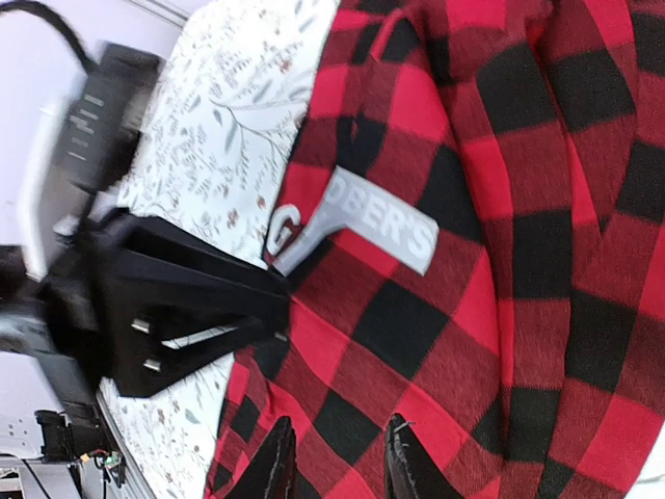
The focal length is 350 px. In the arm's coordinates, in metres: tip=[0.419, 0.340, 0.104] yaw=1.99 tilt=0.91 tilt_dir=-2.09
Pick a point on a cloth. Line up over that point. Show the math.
Cloth: pixel (509, 116)
Going straight down, the gripper lands at: (434, 391)
Offset right in the image: about 0.053 m
Offset up in the image: about 0.118 m
Image right, in the arm's axes = (cos(yaw), sin(yaw)) = (cos(1.99), sin(1.99)) = (-0.407, 0.913)
Image up, in the arm's axes = (-sin(yaw), cos(yaw)) = (-0.913, -0.407)
Move = offset right * image right + offset up * image up = 0.053 * (-0.407, 0.913) + 0.118 * (-0.913, -0.407) = (-0.129, 0.000) m
New position = tip + move = (0.419, 0.340) + (-0.129, 0.000) = (0.290, 0.340) m
Distance to move = sqrt((-0.129)^2 + 0.000^2) = 0.129 m
Lined up before the move (within 0.02 m)? 0.129 >= 0.02, so no
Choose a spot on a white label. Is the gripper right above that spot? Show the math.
White label: pixel (356, 205)
Going straight down, the gripper lands at: (434, 391)
Offset right in the image: about -0.039 m
Offset up in the image: about 0.099 m
Image right, in the arm's axes = (cos(yaw), sin(yaw)) = (cos(1.99), sin(1.99)) = (-0.407, 0.913)
Image up, in the arm's axes = (-sin(yaw), cos(yaw)) = (-0.913, -0.407)
Move = offset right * image right + offset up * image up = -0.039 * (-0.407, 0.913) + 0.099 * (-0.913, -0.407) = (-0.075, -0.076) m
New position = tip + move = (0.419, 0.340) + (-0.075, -0.076) = (0.344, 0.264) m
Distance to move = sqrt((-0.075)^2 + (-0.076)^2) = 0.107 m
Lined up (within 0.02 m)? 0.107 >= 0.02, so no
